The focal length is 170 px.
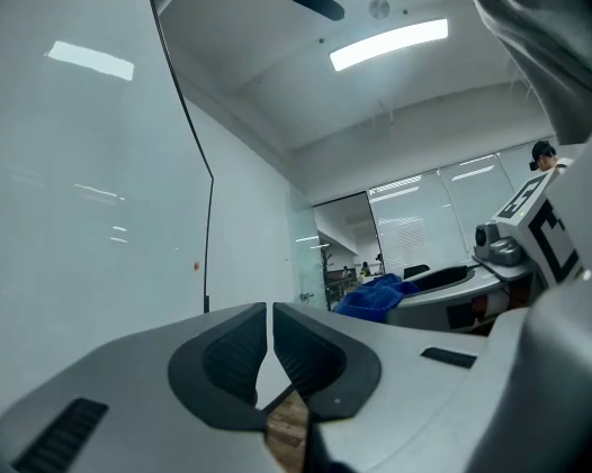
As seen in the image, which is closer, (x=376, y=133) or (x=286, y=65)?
(x=286, y=65)

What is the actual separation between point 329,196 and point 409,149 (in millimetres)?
1423

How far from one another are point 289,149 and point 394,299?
306.4 centimetres

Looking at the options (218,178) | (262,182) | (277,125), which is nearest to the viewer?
(218,178)

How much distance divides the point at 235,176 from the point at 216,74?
1281 mm

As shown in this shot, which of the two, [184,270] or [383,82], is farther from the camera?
[383,82]

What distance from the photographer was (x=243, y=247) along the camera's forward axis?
1.182 meters

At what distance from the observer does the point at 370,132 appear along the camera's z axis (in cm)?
236.9

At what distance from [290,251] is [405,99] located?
276.6cm

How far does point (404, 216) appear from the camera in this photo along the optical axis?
2.128m

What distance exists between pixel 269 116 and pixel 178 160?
86.40 inches

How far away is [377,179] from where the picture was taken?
7.606ft

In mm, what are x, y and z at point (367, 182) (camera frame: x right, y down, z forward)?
(1074, -781, 2378)

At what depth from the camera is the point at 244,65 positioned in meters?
1.191

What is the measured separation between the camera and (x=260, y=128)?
2005 mm

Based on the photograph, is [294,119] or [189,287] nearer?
[189,287]

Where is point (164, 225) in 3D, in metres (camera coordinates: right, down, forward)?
(-0.338, -0.023, 0.363)

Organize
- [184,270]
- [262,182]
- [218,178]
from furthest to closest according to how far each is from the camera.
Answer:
[262,182]
[218,178]
[184,270]

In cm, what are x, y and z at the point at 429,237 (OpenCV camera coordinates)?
(175.2, 4.6, 197.8)

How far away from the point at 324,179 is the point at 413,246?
1.629 meters

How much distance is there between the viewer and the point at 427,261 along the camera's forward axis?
1.956 metres

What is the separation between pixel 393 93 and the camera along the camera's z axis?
1788mm

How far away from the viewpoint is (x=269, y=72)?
139.8 cm
